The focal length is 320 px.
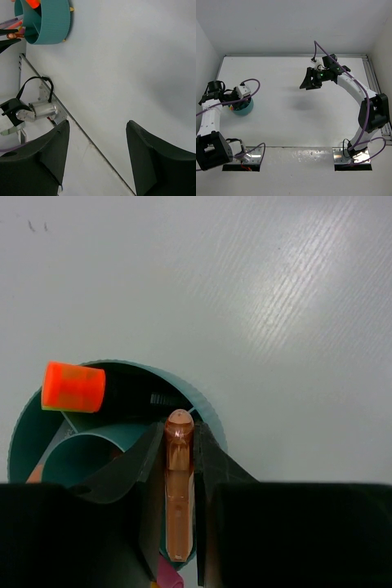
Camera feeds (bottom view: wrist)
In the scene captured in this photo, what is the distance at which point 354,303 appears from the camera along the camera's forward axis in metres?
0.265

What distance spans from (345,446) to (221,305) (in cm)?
16.0

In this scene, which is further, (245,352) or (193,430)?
(245,352)

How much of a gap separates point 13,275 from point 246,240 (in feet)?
0.772

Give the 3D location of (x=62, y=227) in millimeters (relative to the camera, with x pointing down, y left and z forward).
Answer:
(-162, 132, 312)

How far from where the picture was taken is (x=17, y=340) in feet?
1.054

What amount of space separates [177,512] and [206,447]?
3.9cm

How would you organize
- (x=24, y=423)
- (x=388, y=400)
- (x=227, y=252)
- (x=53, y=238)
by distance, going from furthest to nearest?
(x=53, y=238) → (x=227, y=252) → (x=388, y=400) → (x=24, y=423)

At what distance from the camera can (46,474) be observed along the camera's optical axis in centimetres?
18.5

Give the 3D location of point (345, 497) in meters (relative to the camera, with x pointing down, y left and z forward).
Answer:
(0.011, -0.016, 0.034)

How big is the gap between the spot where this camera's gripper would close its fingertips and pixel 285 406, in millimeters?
152

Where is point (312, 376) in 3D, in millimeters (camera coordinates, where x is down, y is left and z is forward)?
(-13, -99, 271)

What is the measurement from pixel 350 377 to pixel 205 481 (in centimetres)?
22.6

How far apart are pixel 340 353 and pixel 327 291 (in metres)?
0.053

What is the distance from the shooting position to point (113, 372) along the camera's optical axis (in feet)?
0.678

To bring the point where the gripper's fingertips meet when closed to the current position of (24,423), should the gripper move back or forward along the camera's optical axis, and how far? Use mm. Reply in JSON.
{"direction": "forward", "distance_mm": 64}

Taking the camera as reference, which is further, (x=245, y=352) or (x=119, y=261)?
(x=119, y=261)

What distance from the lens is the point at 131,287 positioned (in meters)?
0.299

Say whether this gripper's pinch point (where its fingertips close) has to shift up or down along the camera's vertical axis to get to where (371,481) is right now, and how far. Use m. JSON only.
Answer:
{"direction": "down", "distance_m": 0.055}

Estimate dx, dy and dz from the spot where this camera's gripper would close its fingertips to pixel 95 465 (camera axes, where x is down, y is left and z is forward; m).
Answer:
(0.034, 0.064, 0.079)

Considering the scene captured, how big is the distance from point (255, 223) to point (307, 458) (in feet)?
0.684

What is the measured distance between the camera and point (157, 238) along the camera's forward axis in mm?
295

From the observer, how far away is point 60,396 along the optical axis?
18.4cm

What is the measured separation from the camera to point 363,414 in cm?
26.4

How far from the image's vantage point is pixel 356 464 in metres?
0.265

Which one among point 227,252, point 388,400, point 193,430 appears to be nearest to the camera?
point 193,430

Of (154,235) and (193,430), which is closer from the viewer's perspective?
(193,430)
